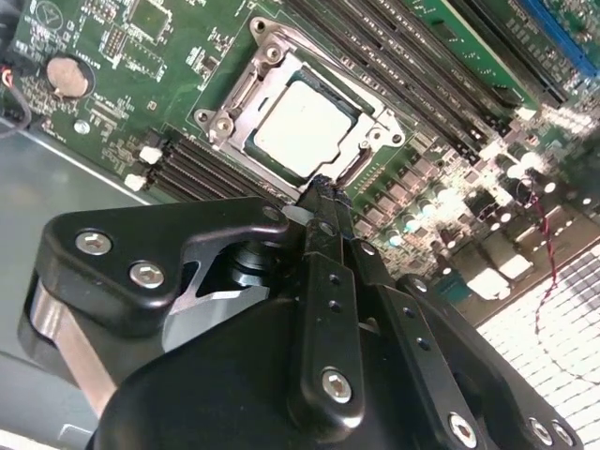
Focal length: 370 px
Could you tell me how far apart the cpu cover @ (236, 98) and the surface at (421, 253) really are?
Answer:
6.1 inches
What is the depth value of the cpu cover @ (236, 98)?
Answer:
7.6 inches
i need the depth for the surface at (536, 231)
Answer:
8.9 inches
Between the surface at (341, 265) and the surface at (421, 253), what's closest to the camera?
Answer:
The surface at (341, 265)
